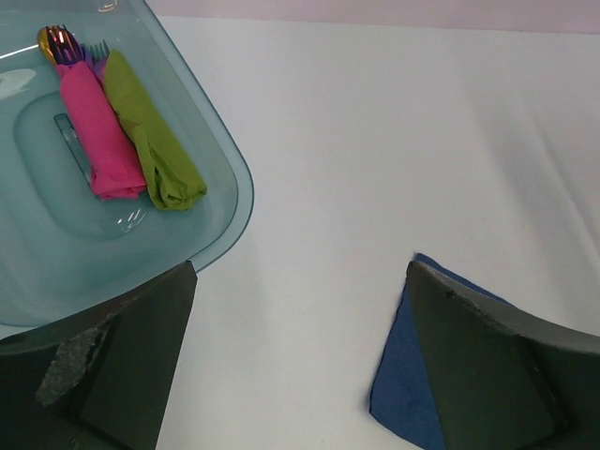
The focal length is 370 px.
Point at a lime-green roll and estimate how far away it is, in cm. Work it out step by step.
Pixel: (156, 141)
Opposite edges: (105, 76), (190, 209)
Span in pixels = √((190 − 105)² + (209 − 76)²) = 158 px
Real span ≈ 17.8 cm
Depth = focal length × real span ÷ span in pixels = 370 × 17.8 ÷ 158 = 41.7 cm
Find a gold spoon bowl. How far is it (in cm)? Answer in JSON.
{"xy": [45, 42], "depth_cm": 39.3}
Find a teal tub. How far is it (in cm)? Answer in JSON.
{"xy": [216, 197], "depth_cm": 39.8}
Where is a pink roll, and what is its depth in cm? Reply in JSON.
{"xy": [94, 127], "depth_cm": 36.0}
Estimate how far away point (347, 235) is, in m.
0.43
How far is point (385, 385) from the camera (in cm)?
38.1
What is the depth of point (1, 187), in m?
0.35
